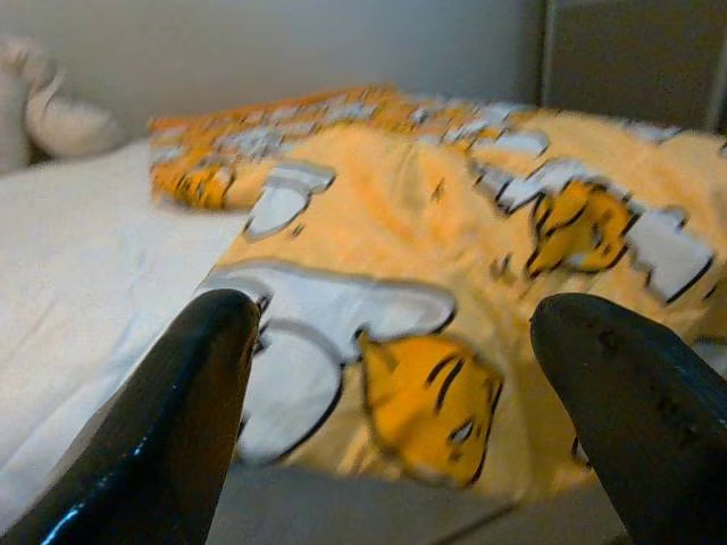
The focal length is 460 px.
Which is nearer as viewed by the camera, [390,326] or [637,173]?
[390,326]

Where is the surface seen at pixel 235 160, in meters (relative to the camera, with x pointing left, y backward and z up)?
(0.246, -0.888, 0.213)

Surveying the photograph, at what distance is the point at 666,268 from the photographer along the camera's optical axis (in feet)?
1.50

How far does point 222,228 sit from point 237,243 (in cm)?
9.4

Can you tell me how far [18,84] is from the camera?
1.13 metres

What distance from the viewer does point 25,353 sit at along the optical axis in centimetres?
43.1

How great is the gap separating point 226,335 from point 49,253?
0.69m

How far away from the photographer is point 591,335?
0.268 feet

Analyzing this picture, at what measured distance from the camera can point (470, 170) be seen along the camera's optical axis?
0.52 metres

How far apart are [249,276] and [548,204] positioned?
30.4 centimetres

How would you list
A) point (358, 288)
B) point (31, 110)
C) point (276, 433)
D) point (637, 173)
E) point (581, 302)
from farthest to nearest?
point (31, 110)
point (637, 173)
point (358, 288)
point (276, 433)
point (581, 302)

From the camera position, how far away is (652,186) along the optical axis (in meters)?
0.54

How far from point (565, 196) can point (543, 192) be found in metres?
0.02

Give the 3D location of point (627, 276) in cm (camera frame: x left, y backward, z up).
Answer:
(-26.7, -46.2, -0.6)

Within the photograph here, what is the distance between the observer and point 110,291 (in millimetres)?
512

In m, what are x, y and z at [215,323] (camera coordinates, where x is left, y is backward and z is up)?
(0.026, -0.082, -0.009)

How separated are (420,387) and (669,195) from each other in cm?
38.7

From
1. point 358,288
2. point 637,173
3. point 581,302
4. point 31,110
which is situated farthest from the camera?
point 31,110

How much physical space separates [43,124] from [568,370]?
1403 millimetres

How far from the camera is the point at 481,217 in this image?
18.60 inches

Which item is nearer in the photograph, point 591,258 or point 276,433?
point 276,433

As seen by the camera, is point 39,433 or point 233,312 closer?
point 233,312

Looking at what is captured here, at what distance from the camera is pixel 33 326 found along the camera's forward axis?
46.9cm
